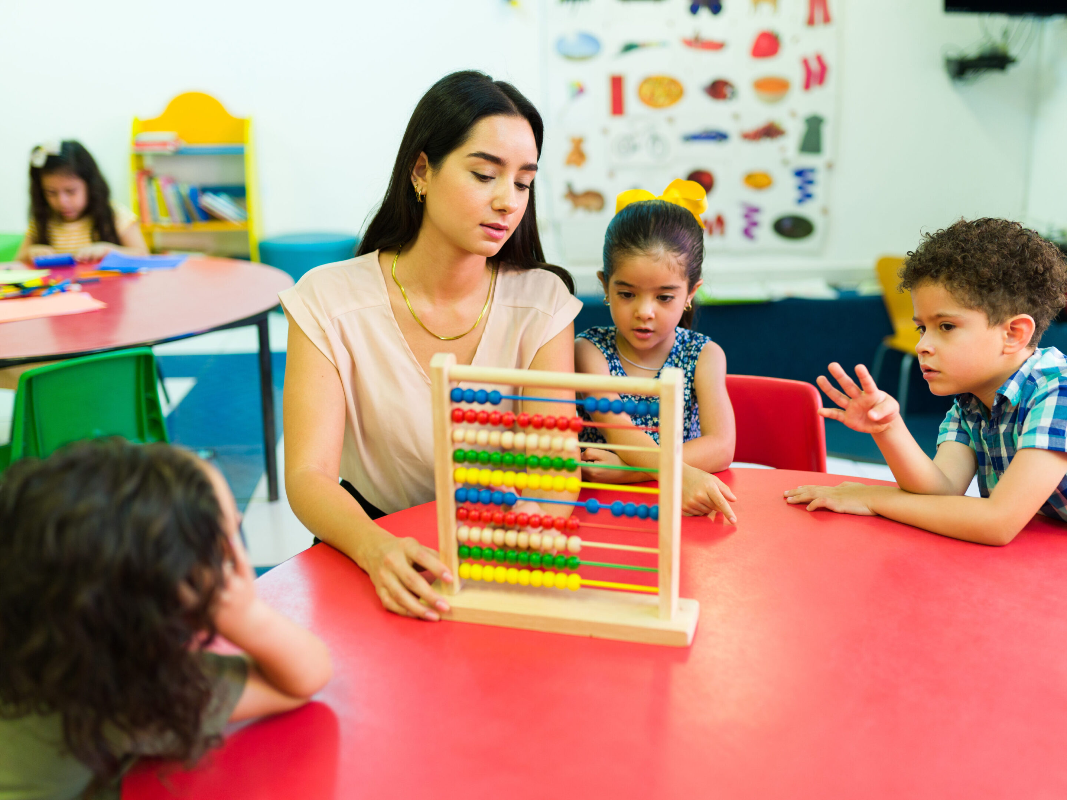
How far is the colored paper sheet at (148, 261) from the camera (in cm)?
368.2
